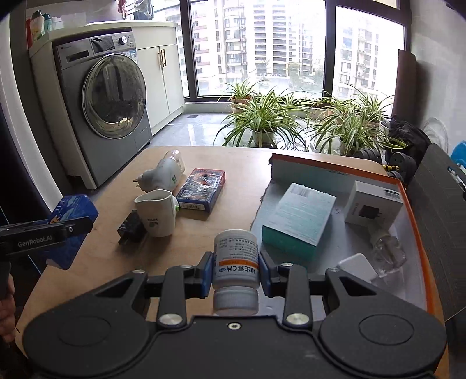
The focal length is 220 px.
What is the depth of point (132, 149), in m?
1.23
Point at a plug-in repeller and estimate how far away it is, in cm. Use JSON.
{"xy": [162, 172], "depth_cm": 33.2}
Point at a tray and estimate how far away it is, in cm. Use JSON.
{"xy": [335, 169], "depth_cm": 32.1}
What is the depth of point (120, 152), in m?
1.13
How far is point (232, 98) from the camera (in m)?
1.52
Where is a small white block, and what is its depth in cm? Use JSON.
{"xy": [357, 267], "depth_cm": 20.2}
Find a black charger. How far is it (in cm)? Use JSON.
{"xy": [130, 229], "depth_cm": 27.8}
